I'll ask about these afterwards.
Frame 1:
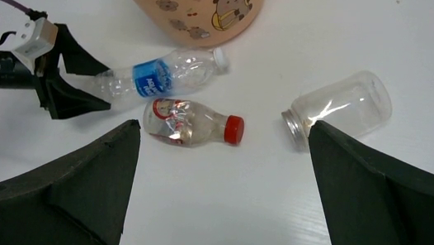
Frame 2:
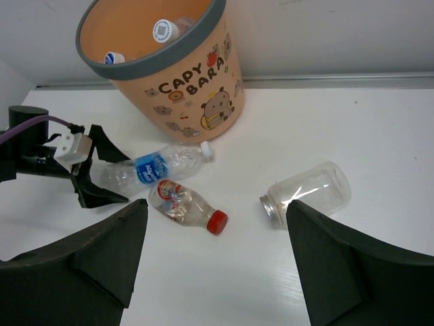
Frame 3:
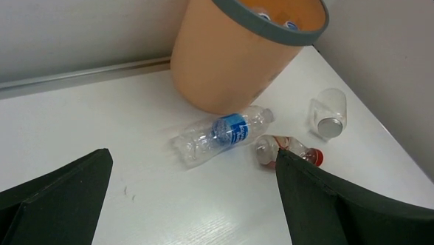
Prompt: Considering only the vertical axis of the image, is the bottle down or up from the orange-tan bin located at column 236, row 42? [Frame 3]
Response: down

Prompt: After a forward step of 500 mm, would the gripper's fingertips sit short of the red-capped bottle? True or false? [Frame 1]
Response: false

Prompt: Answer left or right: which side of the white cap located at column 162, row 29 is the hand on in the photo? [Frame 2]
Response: right

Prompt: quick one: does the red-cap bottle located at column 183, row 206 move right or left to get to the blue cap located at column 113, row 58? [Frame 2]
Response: left

